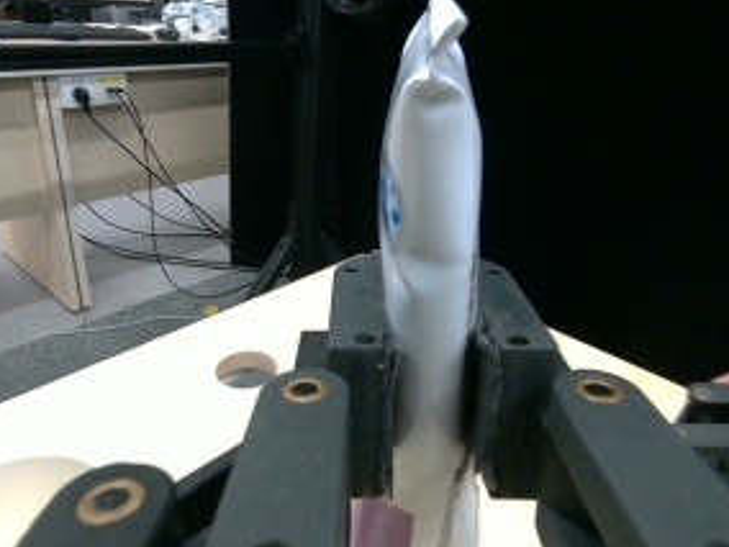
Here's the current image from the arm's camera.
Say the depth of pixel x=237, y=427.

39.4cm.

Say the depth of pixel x=401, y=417.

8.7cm.

Depth reading at pixel x=78, y=425?

38.6cm.

